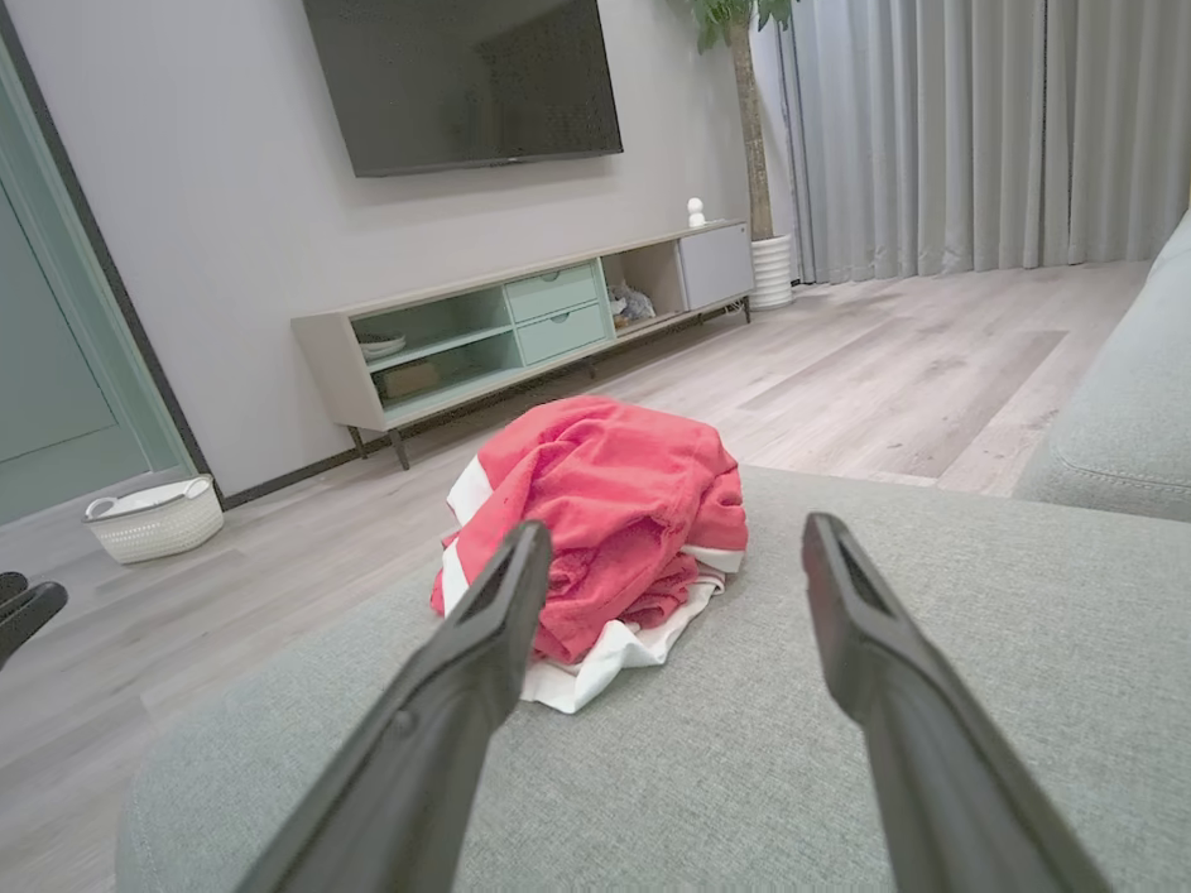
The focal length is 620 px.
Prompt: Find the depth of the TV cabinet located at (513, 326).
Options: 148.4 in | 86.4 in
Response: 86.4 in

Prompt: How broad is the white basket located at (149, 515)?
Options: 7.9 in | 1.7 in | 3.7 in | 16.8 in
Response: 7.9 in

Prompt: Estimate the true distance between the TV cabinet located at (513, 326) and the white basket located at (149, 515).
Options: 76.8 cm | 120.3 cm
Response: 120.3 cm

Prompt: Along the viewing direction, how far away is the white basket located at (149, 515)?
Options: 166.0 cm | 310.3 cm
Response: 166.0 cm

